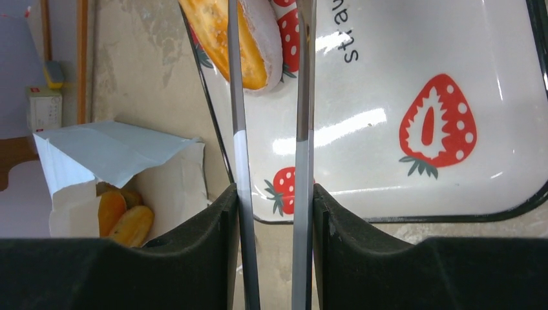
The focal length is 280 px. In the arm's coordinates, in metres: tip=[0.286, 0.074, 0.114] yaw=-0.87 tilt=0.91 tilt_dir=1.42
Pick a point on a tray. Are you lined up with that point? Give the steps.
Tray: pixel (430, 152)
Spot straight below the gripper: (358, 154)
Offset right in the image ≈ 0.051 m
Offset up in the image ≈ 0.009 m
Image right, in the arm's axes = (cos(yaw), sin(yaw)) = (cos(-0.87), sin(-0.87)) = (0.645, -0.764)
Image up, in the arm's axes = (-sin(yaw), cos(yaw)) = (0.764, 0.645)
Move = offset right * image right + offset up * image up = 0.051 * (0.645, -0.764) + 0.009 * (0.764, 0.645) = (0.040, -0.033) m
New position = tip + move = (0.286, 0.074) + (0.040, -0.033) = (0.326, 0.041) m
Distance to move = sqrt(0.040^2 + (-0.033)^2) = 0.052 m
Lined up (within 0.02 m)? 0.052 >= 0.02, so no
